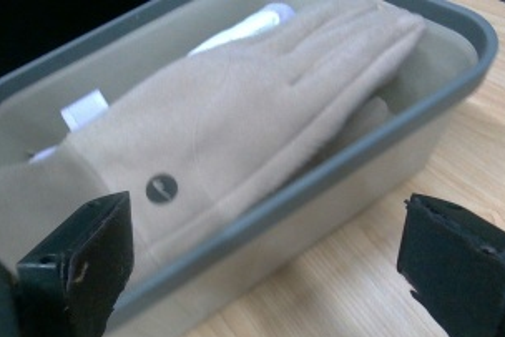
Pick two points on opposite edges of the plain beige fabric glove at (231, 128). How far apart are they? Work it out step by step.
True size ≈ 23.4 cm
Edges: (1, 260), (421, 21)
Apparent size = √((421 − 1)² + (260 − 21)²) = 483 px
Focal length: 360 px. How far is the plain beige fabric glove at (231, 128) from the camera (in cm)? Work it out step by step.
Depth = focal length × true size / apparent size = 360 × 23.4 / 483 = 17.4 cm
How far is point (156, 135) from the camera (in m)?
0.173
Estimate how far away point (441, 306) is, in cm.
8.2
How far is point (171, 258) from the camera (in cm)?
15.8
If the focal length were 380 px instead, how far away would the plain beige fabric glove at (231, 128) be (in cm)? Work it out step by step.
Depth = focal length × true size / apparent size = 380 × 23.4 / 483 = 18.4 cm
